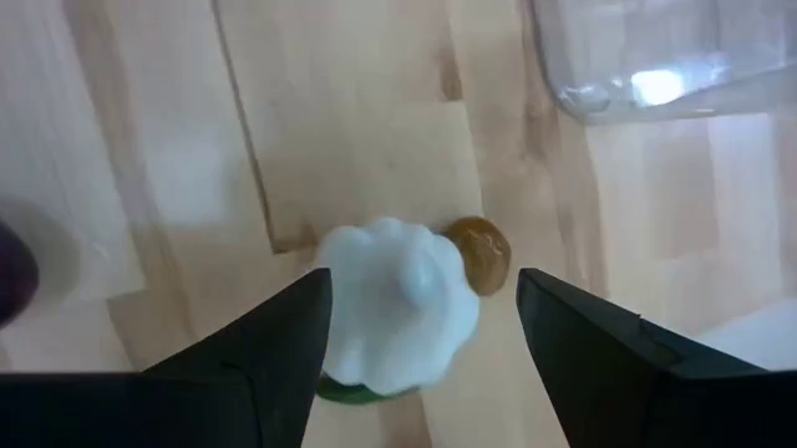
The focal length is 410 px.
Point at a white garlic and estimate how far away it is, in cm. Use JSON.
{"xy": [397, 306], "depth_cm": 11.7}
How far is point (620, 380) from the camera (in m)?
0.070
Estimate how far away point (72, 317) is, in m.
0.132
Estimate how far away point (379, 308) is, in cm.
11.9
